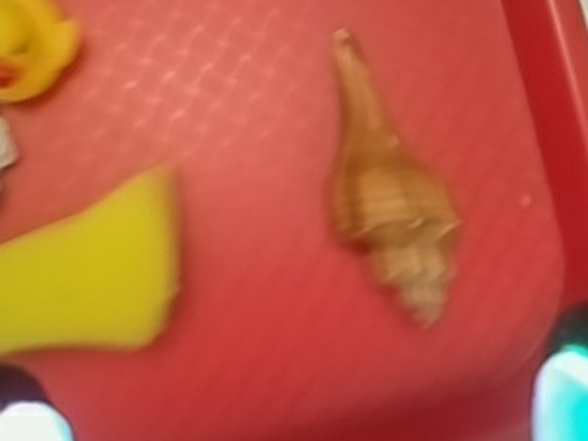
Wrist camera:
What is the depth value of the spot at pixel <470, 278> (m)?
about 0.212 m
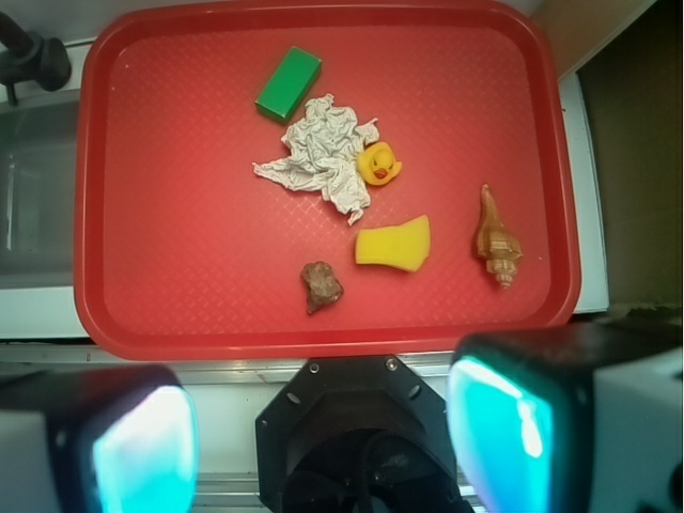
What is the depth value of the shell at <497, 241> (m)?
about 0.281 m
